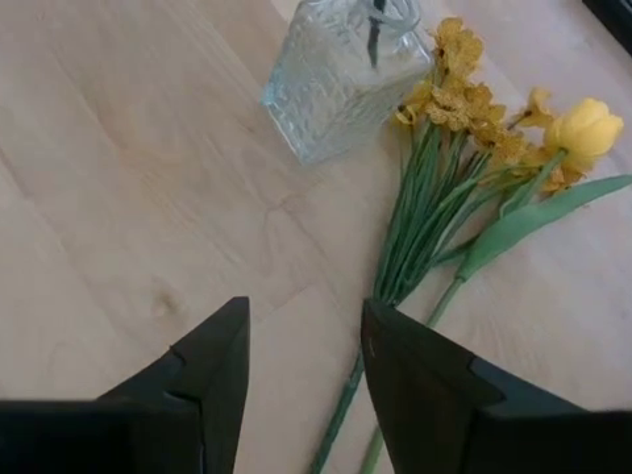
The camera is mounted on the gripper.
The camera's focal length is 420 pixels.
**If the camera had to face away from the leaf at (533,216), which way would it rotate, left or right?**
Left.

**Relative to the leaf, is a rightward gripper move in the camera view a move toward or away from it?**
Toward.

